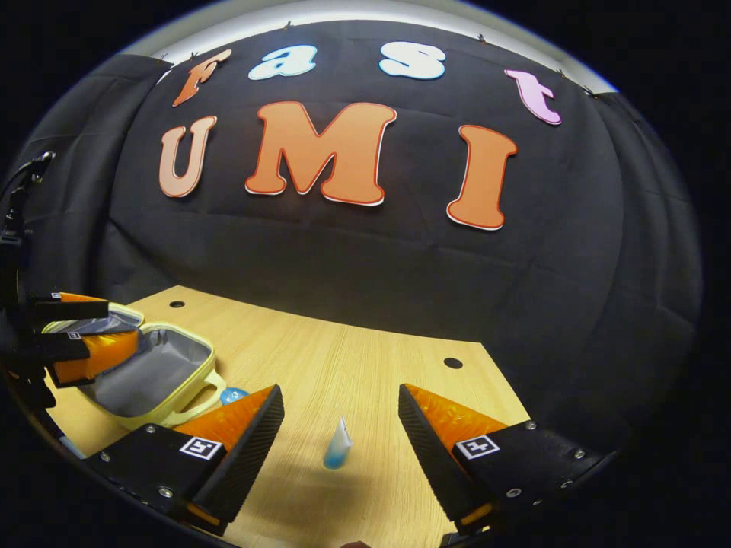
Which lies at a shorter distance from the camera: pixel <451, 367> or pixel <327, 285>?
pixel <451, 367>
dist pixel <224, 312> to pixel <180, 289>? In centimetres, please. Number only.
26
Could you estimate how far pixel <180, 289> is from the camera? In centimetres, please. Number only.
67
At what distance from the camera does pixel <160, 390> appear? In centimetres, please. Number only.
26
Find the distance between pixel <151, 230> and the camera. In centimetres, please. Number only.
60
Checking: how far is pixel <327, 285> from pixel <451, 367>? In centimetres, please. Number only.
39
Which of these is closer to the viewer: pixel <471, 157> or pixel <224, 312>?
pixel <471, 157>
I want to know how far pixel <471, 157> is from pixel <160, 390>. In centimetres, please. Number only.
84
